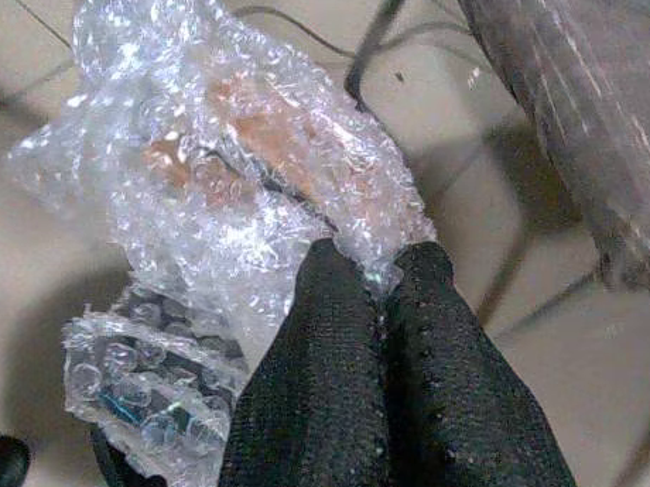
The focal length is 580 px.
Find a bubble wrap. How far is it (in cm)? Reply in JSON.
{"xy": [205, 148], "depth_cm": 11.9}
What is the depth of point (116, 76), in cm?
13.5
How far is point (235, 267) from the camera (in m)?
0.111
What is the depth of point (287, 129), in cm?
11.7
